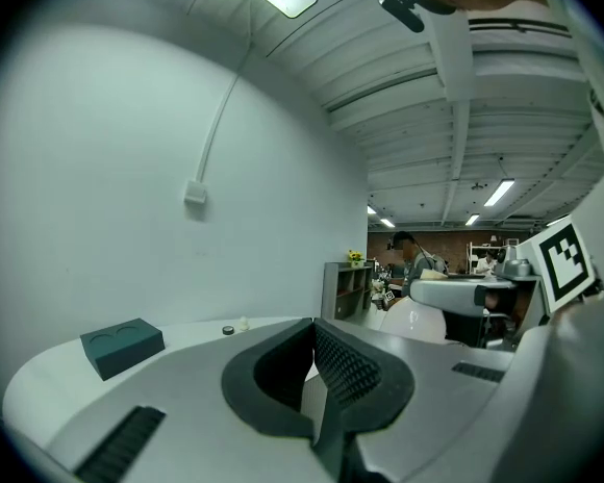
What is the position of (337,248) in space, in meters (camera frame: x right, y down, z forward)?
(0.348, 0.067, 1.499)

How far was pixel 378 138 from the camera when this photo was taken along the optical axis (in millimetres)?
1721

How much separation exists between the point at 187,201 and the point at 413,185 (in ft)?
11.481

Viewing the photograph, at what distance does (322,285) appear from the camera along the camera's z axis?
132.6 centimetres

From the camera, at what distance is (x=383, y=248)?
4.137 m

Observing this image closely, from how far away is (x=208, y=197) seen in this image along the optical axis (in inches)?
26.99

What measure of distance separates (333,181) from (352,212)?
46.4 cm

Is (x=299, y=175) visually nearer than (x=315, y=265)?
Yes

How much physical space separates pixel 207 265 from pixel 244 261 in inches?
7.62

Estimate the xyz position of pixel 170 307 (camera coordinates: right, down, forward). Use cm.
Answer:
(-57.5, 28.7, 54.8)

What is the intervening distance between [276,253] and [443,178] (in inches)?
125.44

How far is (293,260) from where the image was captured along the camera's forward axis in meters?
1.080

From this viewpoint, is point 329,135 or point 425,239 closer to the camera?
point 329,135

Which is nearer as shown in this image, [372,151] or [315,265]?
[315,265]

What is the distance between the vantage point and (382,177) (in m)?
2.627

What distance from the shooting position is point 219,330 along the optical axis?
0.601m

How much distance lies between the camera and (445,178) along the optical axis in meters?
2.107

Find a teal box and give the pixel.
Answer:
(120, 344)
